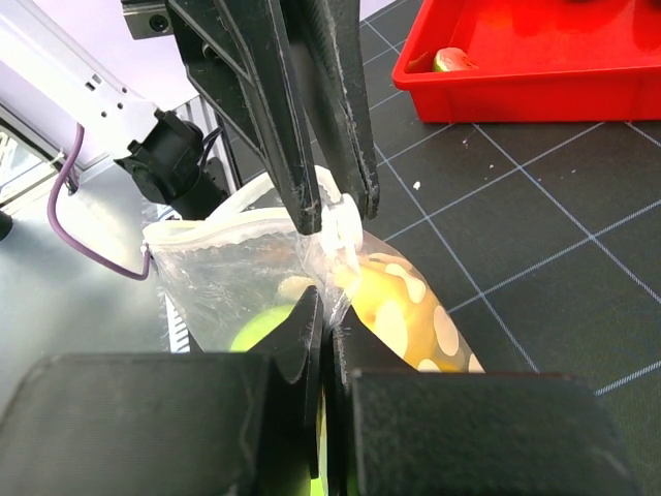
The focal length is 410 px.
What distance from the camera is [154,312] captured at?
49.9 centimetres

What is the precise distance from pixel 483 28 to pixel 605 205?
32.4cm

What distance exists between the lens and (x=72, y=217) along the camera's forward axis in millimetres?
693

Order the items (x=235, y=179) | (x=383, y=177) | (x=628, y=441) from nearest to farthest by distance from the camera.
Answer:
(x=628, y=441) < (x=383, y=177) < (x=235, y=179)

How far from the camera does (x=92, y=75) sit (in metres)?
0.382

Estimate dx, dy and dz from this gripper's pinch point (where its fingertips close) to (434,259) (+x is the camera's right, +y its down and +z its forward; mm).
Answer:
(103, -6, 249)

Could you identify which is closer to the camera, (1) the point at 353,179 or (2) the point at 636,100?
(1) the point at 353,179

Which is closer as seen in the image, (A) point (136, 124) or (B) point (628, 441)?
(B) point (628, 441)

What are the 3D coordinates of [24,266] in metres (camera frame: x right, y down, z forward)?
(-0.513, 0.031, 0.667)

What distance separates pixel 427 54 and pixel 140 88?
1.633 feet

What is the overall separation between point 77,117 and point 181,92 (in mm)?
369

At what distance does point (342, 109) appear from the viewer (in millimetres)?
95

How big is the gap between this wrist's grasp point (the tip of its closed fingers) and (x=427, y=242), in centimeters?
28.2

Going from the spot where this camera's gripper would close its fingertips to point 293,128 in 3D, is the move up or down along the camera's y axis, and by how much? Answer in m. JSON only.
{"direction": "up", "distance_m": 0.045}

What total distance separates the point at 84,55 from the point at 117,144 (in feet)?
0.276

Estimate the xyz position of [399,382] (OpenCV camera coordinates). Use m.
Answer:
(0.005, 0.011, 0.033)

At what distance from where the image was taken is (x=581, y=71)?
0.354 metres

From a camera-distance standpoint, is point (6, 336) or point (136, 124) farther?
point (6, 336)

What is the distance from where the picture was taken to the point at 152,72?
688 mm

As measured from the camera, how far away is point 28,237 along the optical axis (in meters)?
0.713

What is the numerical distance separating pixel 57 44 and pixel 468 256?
42.4 centimetres

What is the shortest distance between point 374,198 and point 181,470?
8.0cm

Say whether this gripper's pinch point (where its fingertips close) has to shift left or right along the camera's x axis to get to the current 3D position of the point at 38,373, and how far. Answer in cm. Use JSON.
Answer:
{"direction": "left", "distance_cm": 2.2}

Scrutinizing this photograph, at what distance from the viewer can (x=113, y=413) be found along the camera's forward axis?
0.031m

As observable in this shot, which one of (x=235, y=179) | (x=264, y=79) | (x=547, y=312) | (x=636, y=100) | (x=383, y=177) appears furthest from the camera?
(x=235, y=179)

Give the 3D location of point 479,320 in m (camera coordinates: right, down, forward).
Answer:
(0.129, 0.064, 0.352)

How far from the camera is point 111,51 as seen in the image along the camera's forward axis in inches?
25.30
